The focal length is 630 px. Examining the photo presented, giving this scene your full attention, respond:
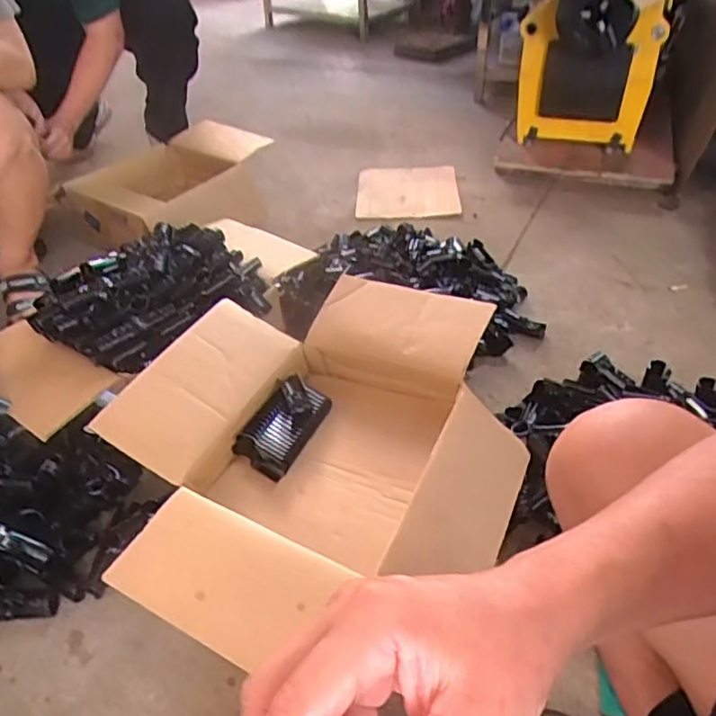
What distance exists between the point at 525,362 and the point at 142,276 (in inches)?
26.35

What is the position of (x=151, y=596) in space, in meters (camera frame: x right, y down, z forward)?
(-0.219, 0.253, 0.665)

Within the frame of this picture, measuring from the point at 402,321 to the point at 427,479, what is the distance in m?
0.26

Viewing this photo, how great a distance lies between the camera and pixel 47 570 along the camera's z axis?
825 millimetres

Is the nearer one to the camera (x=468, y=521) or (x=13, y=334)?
(x=468, y=521)

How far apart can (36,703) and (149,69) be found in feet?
6.28

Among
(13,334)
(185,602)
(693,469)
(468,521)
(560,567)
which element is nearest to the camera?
(560,567)

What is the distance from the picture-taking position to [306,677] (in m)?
0.23

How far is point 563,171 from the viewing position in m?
1.70

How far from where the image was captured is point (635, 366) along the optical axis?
3.655 ft

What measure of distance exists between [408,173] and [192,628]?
1.55 metres

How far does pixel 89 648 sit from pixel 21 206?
0.90 m

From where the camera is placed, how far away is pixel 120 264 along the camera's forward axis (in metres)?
1.10

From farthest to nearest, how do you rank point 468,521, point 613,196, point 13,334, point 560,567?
point 613,196 > point 13,334 > point 468,521 > point 560,567

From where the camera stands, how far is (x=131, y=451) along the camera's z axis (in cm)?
79.6

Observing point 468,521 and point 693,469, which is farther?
point 468,521

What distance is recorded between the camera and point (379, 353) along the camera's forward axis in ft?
2.98

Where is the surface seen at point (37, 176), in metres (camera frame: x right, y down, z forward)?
(-0.645, -0.365, 1.263)

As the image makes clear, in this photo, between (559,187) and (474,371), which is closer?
(474,371)

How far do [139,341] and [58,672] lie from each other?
0.46 meters

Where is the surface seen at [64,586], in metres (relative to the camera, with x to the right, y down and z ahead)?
(-0.377, 0.294, 0.807)

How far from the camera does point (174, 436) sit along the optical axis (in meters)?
0.82

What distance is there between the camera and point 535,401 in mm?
922
